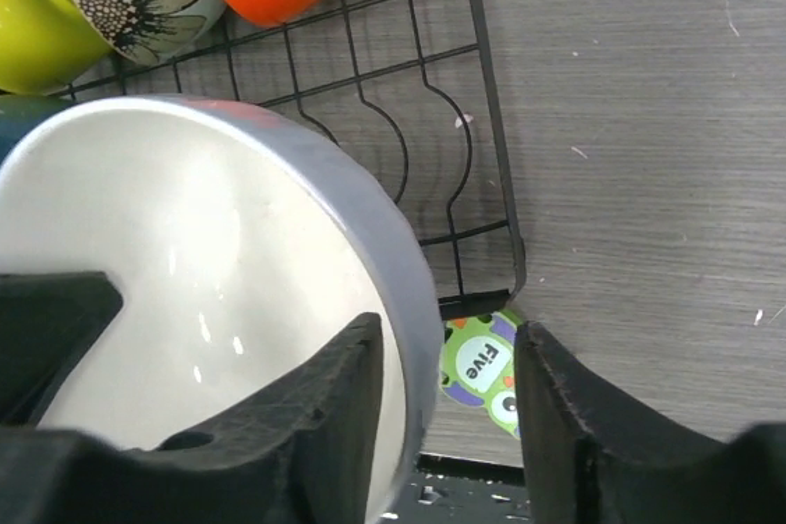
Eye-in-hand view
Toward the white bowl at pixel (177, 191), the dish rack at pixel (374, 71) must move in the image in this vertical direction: down.
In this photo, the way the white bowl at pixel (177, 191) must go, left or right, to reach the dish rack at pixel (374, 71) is right.
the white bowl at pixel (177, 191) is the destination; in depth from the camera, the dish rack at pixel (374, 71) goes closer
